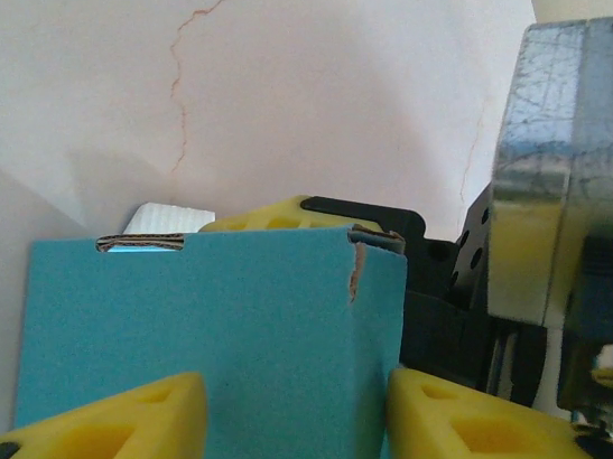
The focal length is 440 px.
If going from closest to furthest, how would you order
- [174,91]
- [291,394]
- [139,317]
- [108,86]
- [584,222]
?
[584,222] → [291,394] → [139,317] → [108,86] → [174,91]

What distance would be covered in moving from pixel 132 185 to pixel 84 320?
0.243ft

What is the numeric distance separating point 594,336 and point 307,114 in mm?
217

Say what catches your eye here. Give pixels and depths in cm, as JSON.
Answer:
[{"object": "box", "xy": [210, 345], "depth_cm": 9.9}, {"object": "nick", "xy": [354, 278], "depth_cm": 8.6}]

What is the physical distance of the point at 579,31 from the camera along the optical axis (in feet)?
0.237

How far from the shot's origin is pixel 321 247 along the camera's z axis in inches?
3.48

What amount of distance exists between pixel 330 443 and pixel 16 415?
11.5 centimetres

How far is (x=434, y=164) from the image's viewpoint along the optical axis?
1.139 ft

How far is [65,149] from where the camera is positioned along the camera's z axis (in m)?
0.165

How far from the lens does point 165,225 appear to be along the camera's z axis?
0.187m

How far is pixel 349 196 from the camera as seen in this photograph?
277mm

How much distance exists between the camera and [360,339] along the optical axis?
0.286 ft

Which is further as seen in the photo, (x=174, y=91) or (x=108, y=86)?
(x=174, y=91)

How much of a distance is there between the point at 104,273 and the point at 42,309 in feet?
0.111

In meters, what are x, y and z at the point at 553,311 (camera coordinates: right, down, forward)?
(0.040, 0.013, 0.072)

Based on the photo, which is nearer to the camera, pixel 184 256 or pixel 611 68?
pixel 611 68

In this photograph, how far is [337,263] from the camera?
8.7 cm

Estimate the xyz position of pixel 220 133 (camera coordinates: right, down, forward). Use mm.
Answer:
(-42, -47, 214)
